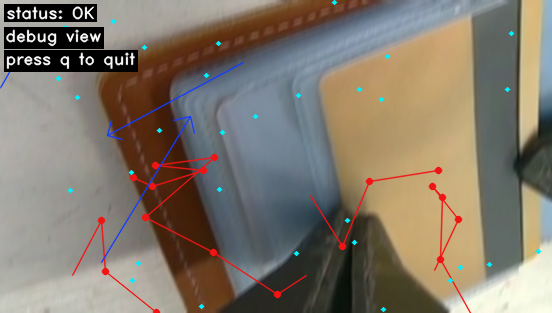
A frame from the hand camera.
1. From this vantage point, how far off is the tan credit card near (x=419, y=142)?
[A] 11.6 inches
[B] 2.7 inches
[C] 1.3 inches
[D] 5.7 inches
[D] 5.7 inches
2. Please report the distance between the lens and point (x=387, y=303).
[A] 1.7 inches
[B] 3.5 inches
[B] 3.5 inches
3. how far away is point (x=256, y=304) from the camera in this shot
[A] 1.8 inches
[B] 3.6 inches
[B] 3.6 inches
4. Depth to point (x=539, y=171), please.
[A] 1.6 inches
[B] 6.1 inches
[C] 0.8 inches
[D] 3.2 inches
[B] 6.1 inches
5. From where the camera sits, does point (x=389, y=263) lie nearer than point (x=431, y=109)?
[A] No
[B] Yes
[B] Yes
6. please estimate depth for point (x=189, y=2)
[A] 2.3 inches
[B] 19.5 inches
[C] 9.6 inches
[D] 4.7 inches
[D] 4.7 inches
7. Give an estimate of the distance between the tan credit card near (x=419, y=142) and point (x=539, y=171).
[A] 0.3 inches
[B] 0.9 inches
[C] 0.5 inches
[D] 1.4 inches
[D] 1.4 inches
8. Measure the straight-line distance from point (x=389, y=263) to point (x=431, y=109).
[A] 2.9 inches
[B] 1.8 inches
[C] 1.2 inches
[B] 1.8 inches
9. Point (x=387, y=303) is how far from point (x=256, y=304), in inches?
0.7 inches
